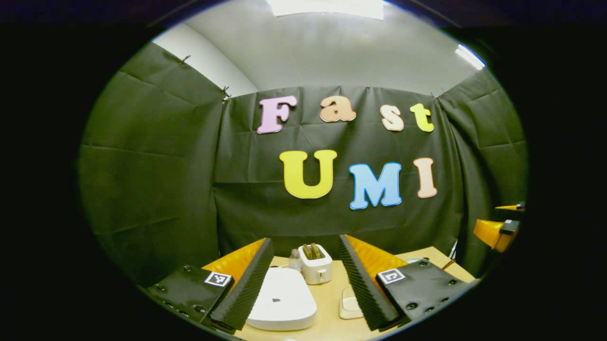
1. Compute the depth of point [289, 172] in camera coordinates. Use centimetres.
About 96.0 cm from the camera.
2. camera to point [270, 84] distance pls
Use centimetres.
It's roughly 257.3 cm from the lens.
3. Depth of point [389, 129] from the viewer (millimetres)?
926 mm from the camera.
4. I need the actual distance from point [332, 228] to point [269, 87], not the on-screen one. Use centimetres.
I'd say 313.6 cm.
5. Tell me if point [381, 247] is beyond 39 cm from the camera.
Yes.
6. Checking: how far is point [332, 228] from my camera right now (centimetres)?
Approximately 90.6 cm.
